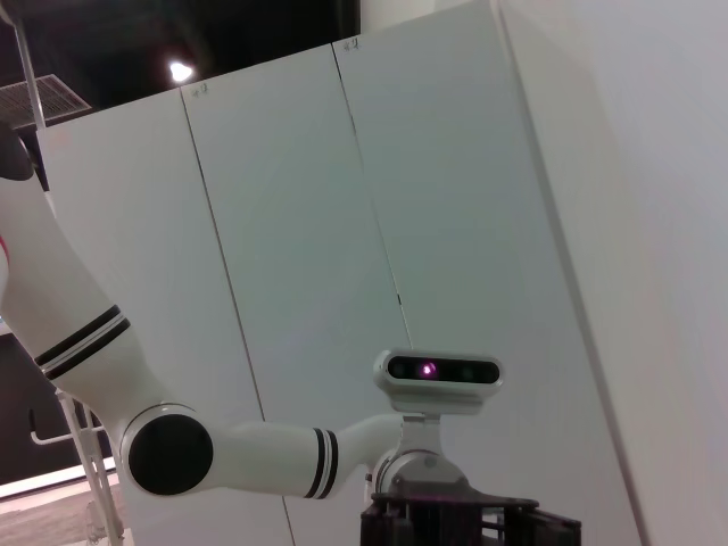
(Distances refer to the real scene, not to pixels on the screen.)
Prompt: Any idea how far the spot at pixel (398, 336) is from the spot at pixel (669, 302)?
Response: ~0.69 m

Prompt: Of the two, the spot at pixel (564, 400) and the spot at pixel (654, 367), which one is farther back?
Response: The spot at pixel (564, 400)

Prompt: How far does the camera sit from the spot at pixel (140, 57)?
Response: ~5.14 m

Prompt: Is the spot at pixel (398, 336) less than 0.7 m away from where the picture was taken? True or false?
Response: False

